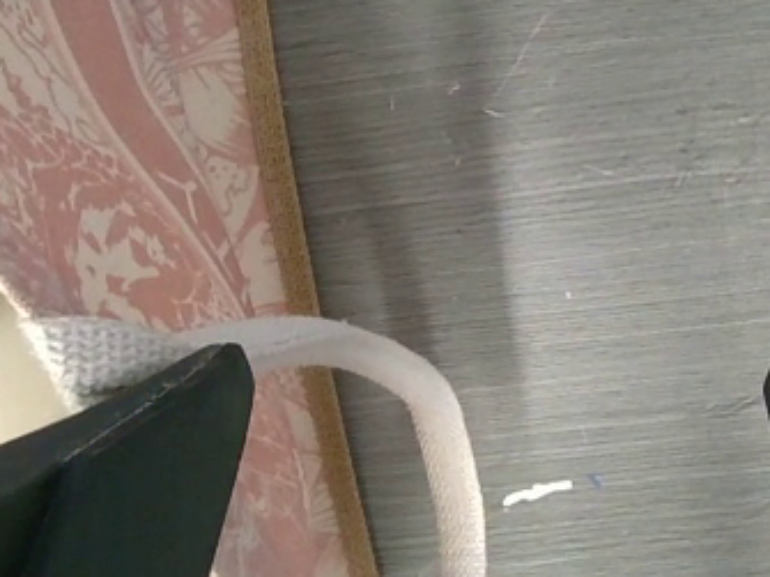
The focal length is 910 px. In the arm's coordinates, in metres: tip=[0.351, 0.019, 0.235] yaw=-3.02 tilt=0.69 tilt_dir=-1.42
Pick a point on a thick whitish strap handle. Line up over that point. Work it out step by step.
Thick whitish strap handle: pixel (95, 359)
Spot straight below the gripper: (528, 198)
Offset right in the image ≈ -0.060 m
Offset up in the image ≈ 0.005 m (measured parallel to the ground, though from here the point appears below the landing spot)
Image right, in the arm's axes = (cos(yaw), sin(yaw)) = (cos(-3.02), sin(-3.02)) = (-0.993, -0.121)
Image up, in the arm's axes = (-sin(yaw), cos(yaw)) = (0.121, -0.993)
Move = offset right × image right + offset up × image up = -0.060 × (-0.993, -0.121) + 0.005 × (0.121, -0.993) = (0.060, 0.002) m
New position = tip + move = (0.351, 0.019) + (0.060, 0.002) = (0.411, 0.021) m
Length of the move = √(0.060² + 0.002²) = 0.060 m
Lined up to begin with (within 0.02 m)? 0.060 ≥ 0.02, so no
